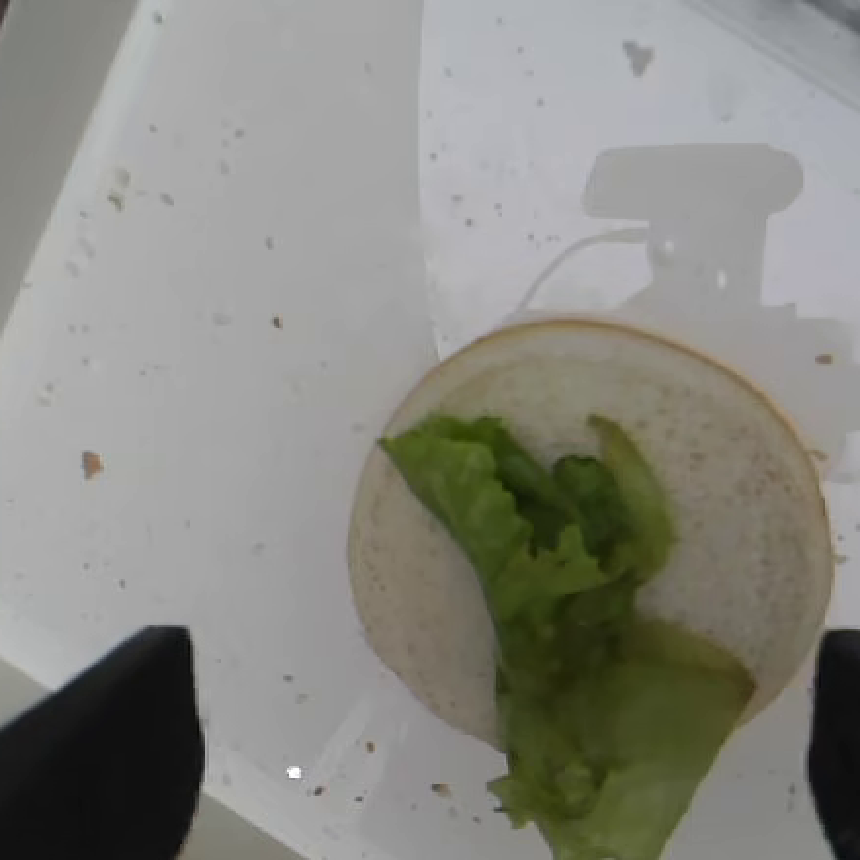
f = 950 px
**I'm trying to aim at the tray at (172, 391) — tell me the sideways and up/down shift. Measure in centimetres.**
Left 7.4 cm, then up 0.5 cm

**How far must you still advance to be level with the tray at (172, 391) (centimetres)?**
Roughly 10.6 cm

